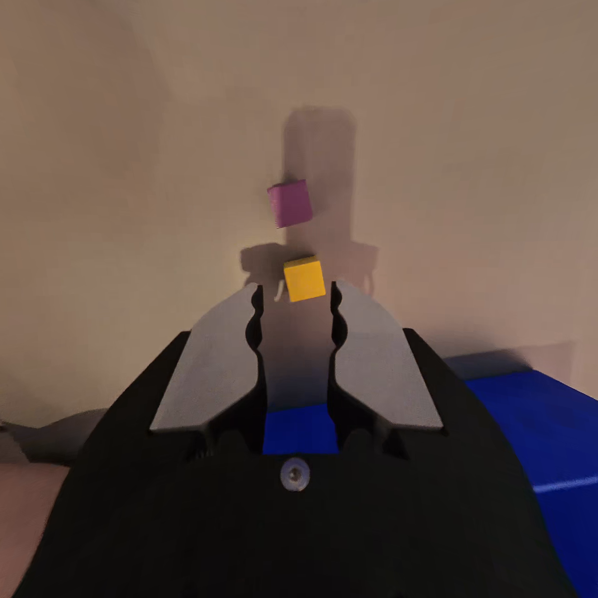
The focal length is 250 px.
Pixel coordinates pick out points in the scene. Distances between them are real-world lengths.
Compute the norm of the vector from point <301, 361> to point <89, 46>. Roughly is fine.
0.25 m.
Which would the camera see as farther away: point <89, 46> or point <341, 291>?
Point <89, 46>.
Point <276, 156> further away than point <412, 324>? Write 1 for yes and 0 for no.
0
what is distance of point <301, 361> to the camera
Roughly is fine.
0.22 m.
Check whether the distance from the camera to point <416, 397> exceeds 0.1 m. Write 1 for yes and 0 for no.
0
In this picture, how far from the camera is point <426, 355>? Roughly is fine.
0.08 m.
